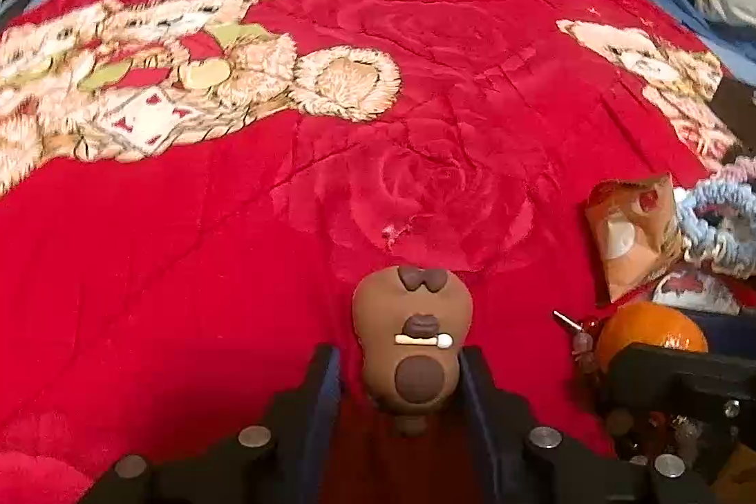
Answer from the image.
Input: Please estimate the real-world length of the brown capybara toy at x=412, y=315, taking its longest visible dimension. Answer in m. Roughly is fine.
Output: Roughly 0.04 m
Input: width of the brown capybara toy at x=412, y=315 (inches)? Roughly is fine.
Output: Roughly 1 in
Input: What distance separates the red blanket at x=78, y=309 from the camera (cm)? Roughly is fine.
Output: Roughly 11 cm
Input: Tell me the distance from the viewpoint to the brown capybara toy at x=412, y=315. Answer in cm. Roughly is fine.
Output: Roughly 11 cm
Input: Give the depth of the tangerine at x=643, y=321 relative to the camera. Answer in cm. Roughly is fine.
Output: Roughly 11 cm
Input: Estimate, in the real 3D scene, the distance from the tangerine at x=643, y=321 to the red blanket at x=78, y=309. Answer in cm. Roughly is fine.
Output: Roughly 18 cm
